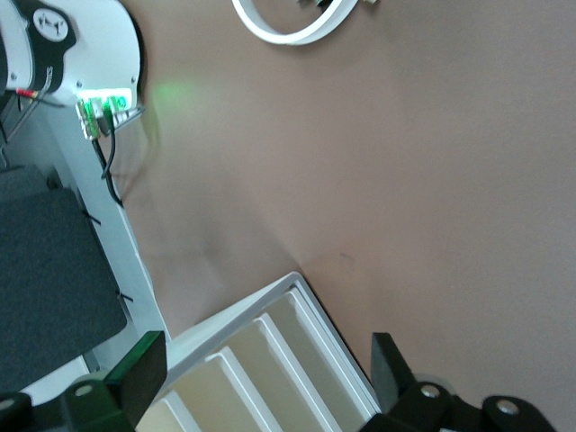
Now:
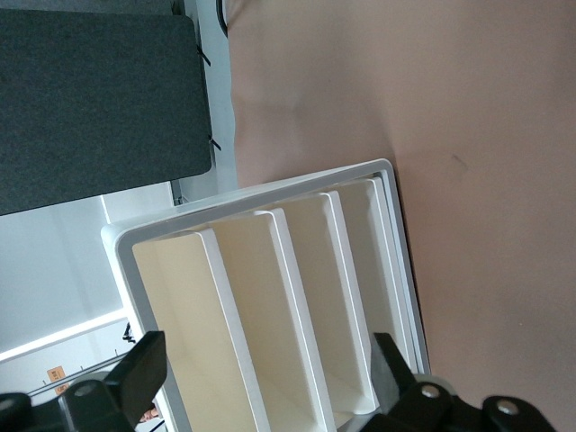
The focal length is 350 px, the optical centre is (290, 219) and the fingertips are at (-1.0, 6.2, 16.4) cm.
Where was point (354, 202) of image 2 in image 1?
[282, 315]
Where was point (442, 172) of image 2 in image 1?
[338, 268]
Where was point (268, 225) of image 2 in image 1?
[220, 366]
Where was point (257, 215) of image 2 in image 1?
[208, 361]
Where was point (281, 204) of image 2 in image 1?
[225, 343]
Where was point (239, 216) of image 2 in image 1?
[193, 368]
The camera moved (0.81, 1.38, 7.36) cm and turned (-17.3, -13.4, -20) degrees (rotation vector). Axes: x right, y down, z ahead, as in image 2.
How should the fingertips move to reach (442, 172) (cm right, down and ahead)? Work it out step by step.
In image 1: (338, 268)
Lens distortion: small
Without the rotation = (338, 268) rotated by (17.3, 13.4, 20) degrees = (422, 192)
Shift in x = 422 - 442 = -20 px
Pixels from centre = 422 - 290 = 132 px
Depth = (focal length * move right - pixels from centre * move ahead) / shift = (350 * 0.81 - 132 * 7.36) / (-20) = (283.5 - 971.52) / (-20) = -688.02 / (-20) = 34.4 cm
Right of the camera = (x - centre x) * depth / focal length = (442 - 290) * 34.4 / 350 = 14.9 cm
Down from the camera = (y - centre y) * depth / focal length = (172 - 219) * 34.4 / 350 = -4.6 cm
From the fingertips = (right, down, depth) - fingertips = (14.9, -4.6, 34.4) - (-1.0, 6.2, 16.4) = (15.9, -10.8, 18.0) cm
Between the fingers? no
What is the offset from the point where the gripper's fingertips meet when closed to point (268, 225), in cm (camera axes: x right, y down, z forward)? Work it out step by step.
In image 1: (220, 366)
Lens distortion: small
Without the rotation = (220, 366) rotated by (17.3, 13.4, 20) degrees = (279, 236)
Shift in x = 279 - 268 = 11 px
Pixels from centre = 279 - 290 = -11 px
Depth = (focal length * move right - pixels from centre * move ahead) / shift = (350 * 0.81 - (-11) * 7.36) / 11 = (283.5 - (-80.96)) / 11 = 364.46 / 11 = 33.1 cm
Right of the camera = (x - centre x) * depth / focal length = (268 - 290) * 33.1 / 350 = -2.1 cm
Down from the camera = (y - centre y) * depth / focal length = (225 - 219) * 33.1 / 350 = 0.6 cm
From the fingertips = (right, down, depth) - fingertips = (-2.1, 0.6, 33.1) - (-1.0, 6.2, 16.4) = (-1.1, -5.6, 16.7) cm
Between the fingers? no
